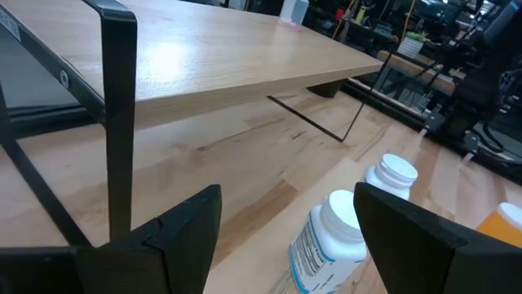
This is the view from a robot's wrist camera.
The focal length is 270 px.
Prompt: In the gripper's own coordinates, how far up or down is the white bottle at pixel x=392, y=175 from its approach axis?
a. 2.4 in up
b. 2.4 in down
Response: b

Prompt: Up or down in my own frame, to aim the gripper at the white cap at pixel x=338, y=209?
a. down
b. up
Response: a

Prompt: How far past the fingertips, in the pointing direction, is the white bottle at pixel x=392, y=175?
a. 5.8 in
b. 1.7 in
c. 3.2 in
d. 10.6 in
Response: a

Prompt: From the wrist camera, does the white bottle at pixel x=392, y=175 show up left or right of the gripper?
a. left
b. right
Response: b

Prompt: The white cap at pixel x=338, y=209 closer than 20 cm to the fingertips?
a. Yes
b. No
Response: a

